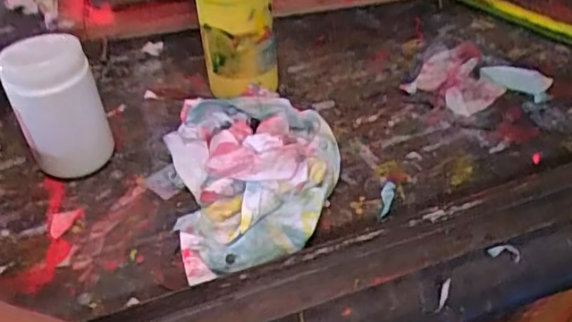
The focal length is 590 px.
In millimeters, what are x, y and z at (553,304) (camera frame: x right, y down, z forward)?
(495, 265, 1094)

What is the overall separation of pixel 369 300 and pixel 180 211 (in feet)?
0.818

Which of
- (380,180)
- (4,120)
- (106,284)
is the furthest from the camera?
(4,120)

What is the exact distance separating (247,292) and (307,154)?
0.184 metres

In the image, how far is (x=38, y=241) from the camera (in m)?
0.658

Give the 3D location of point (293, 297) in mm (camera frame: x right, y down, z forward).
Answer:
(7, 133, 576)

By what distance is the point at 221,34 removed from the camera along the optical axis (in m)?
0.752

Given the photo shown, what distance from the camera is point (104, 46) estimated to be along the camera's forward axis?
0.966 metres

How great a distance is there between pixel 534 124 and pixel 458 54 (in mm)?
160

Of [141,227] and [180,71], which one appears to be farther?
[180,71]

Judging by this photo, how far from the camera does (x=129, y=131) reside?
811 millimetres

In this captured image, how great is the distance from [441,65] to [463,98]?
6.7 cm

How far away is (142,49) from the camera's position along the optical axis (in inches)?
38.26

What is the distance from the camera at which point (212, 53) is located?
79.4 centimetres

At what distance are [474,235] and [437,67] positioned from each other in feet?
0.994

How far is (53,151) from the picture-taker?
2.352 ft

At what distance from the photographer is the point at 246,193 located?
649 mm

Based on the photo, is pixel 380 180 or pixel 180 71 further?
pixel 180 71

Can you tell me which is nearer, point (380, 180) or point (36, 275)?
point (36, 275)

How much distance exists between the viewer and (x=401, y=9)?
3.687ft

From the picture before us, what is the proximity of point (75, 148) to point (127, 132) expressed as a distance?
0.328 ft

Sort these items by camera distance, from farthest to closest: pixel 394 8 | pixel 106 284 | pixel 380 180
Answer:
1. pixel 394 8
2. pixel 380 180
3. pixel 106 284

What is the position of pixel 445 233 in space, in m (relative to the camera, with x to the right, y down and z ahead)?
(0.171, 0.078, 0.633)
